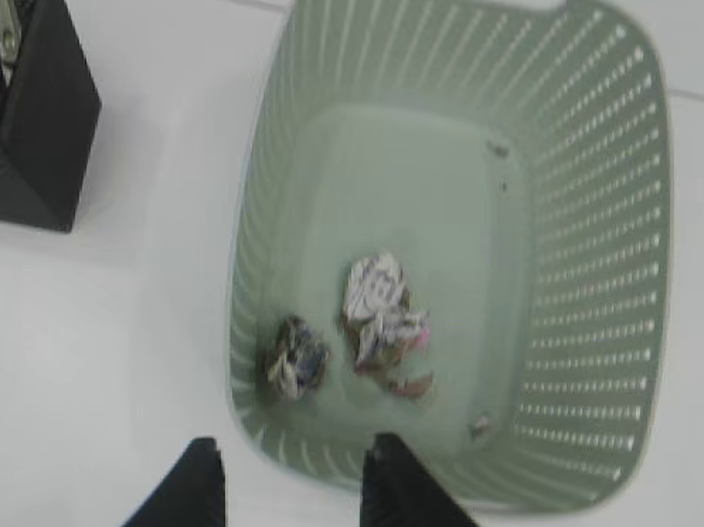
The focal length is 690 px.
Am I, at my fingertips, closer than 13 centimetres to the basket at 482,142?
Nope

Am I, at my fingertips, closer than 10 centimetres to the pen holder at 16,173?
Nope

